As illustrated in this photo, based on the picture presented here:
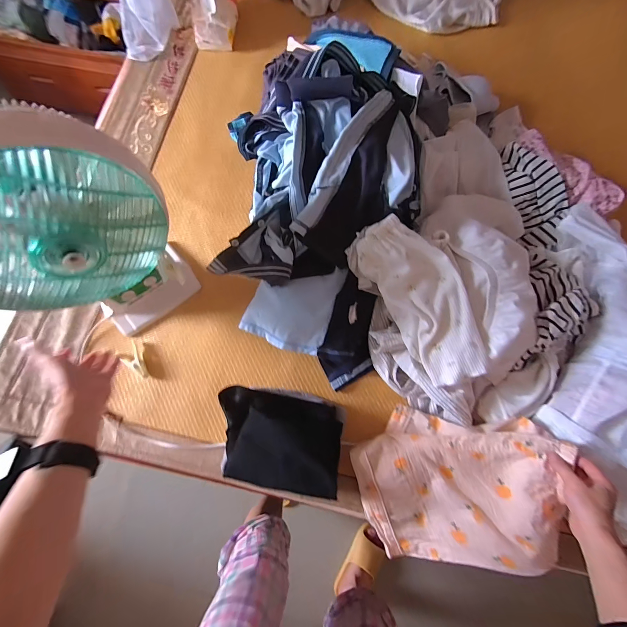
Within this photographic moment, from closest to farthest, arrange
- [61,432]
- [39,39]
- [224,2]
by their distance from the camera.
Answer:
[61,432]
[224,2]
[39,39]

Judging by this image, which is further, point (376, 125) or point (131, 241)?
point (376, 125)

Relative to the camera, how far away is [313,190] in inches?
19.76

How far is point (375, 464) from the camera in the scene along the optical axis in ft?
1.765

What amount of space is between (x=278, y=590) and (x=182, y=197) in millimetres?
814

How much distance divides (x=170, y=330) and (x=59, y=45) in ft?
3.916

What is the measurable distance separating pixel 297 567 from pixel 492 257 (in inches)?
50.23

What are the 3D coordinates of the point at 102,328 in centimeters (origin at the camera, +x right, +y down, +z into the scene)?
(-45.3, 3.1, 63.8)

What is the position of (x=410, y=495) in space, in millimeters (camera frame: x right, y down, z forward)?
(178, 333, 544)

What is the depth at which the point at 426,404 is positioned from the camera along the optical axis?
0.595m

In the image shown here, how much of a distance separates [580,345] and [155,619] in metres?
1.357

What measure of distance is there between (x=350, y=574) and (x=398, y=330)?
0.801 meters

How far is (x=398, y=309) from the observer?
0.513 metres

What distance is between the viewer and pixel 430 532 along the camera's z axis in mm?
551

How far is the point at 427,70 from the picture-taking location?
0.715 m

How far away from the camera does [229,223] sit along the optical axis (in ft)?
2.255

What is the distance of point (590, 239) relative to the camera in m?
0.581

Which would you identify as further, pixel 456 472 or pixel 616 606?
pixel 456 472

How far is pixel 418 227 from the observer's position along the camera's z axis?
62.1 centimetres

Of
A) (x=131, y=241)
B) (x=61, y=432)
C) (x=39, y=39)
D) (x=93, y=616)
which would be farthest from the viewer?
(x=39, y=39)

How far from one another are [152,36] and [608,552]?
131.1cm

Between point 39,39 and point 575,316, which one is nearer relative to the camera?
point 575,316

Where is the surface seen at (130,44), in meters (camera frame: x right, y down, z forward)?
(-0.468, -0.688, 0.762)
